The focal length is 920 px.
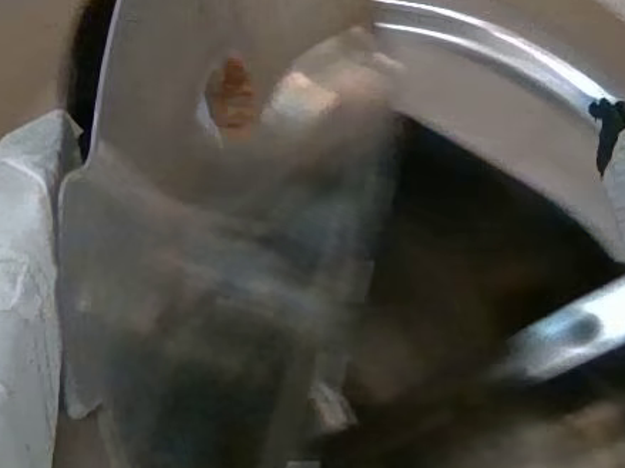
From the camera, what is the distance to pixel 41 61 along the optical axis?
0.655 ft

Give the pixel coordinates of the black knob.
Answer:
[91, 46]

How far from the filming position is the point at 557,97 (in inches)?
10.71

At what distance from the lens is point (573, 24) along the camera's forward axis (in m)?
0.295

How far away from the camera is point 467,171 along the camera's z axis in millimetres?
245

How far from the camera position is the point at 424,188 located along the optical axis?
9.44 inches

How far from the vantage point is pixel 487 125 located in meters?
0.256
